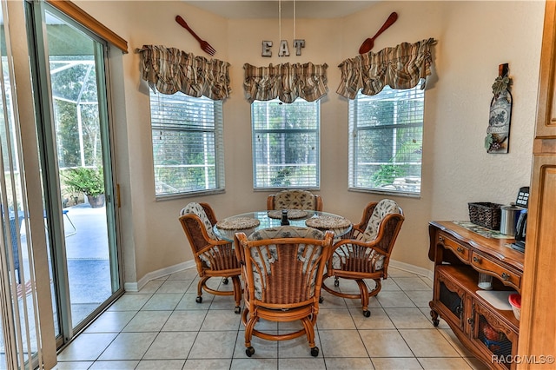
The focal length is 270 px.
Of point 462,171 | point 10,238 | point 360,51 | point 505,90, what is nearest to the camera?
point 10,238

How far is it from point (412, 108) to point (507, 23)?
1101 millimetres

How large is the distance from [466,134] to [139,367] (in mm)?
3151

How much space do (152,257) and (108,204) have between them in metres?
0.80

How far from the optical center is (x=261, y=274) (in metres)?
1.71

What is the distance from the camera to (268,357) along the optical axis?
6.10ft

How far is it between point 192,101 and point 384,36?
7.70 feet

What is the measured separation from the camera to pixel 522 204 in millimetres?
1754

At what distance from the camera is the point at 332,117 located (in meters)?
3.51

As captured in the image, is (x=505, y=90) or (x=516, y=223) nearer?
(x=516, y=223)

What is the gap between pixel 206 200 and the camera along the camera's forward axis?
11.3 feet

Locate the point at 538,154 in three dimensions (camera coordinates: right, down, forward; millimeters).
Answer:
(1101, -131, 1153)

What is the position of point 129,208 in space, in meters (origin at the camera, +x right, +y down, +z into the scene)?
(-1.48, 0.24, 2.70)

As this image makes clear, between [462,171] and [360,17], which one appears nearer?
[462,171]

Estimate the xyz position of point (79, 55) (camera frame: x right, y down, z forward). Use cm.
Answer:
(-166, -109, 228)

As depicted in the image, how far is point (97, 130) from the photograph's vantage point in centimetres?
247

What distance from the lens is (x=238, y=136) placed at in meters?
3.56

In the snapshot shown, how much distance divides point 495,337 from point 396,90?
253 cm

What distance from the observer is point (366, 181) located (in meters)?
3.45

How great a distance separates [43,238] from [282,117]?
2.74 metres

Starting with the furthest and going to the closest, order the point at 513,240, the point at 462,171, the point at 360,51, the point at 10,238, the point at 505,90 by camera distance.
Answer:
the point at 360,51 → the point at 462,171 → the point at 505,90 → the point at 513,240 → the point at 10,238

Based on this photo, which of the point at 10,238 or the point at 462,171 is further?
the point at 462,171

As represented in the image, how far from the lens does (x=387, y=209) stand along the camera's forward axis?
95.0 inches
